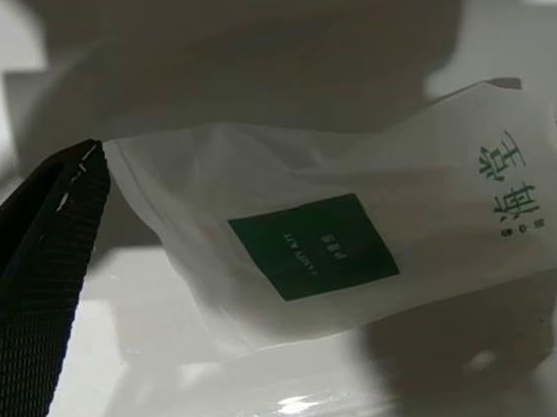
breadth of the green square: 0.026 metres
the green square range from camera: 0.132 metres
